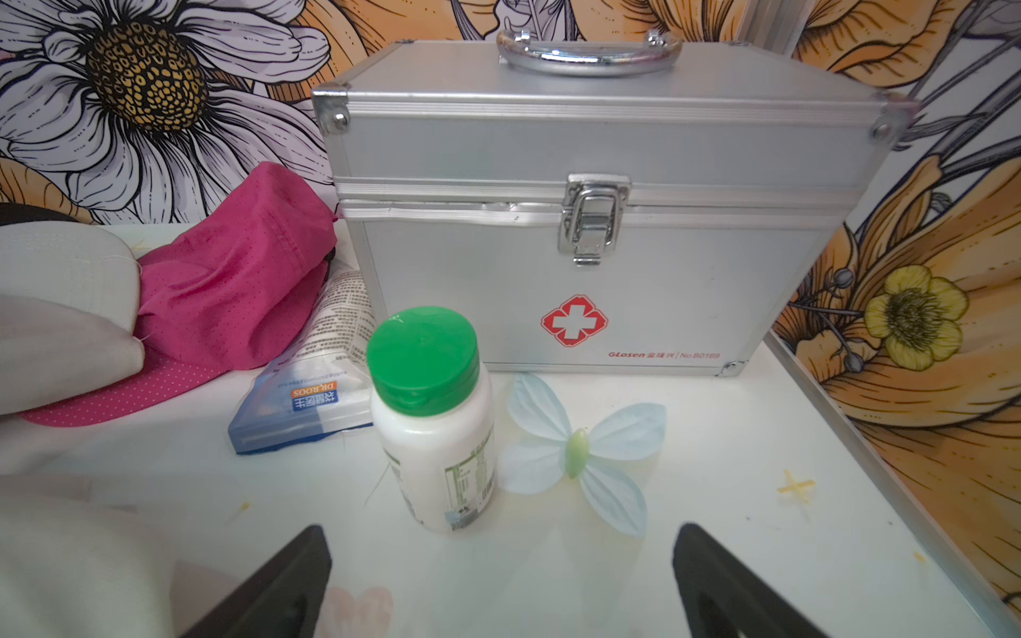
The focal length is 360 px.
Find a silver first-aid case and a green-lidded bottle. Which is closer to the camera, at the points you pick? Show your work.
Silver first-aid case: pixel (607, 264), depth ~ 20.2 cm
Green-lidded bottle: pixel (437, 437), depth ~ 12.8 cm
Depths: 12.8 < 20.2
Closer to the camera: green-lidded bottle
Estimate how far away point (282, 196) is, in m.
0.271
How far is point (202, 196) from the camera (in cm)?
39.7
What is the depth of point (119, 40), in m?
0.311
